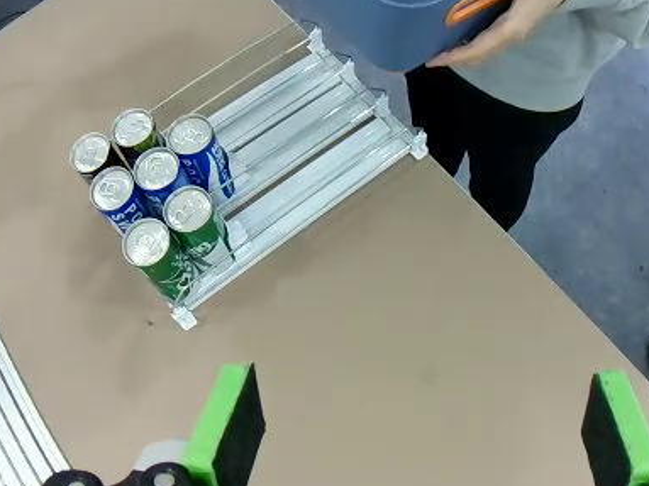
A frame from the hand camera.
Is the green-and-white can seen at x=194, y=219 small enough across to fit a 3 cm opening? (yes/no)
No.
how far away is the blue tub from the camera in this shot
Roughly 50.5 cm.
